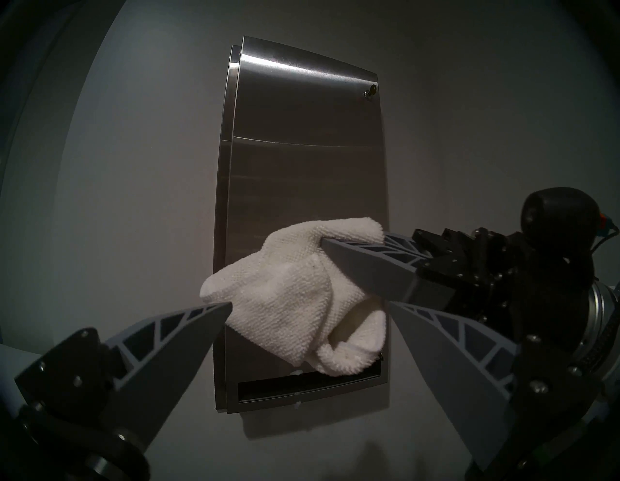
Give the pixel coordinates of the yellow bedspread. not in view
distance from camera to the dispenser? about 41.2 centimetres
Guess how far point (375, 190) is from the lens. about 47.2 centimetres
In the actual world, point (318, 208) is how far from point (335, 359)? about 31.1 centimetres
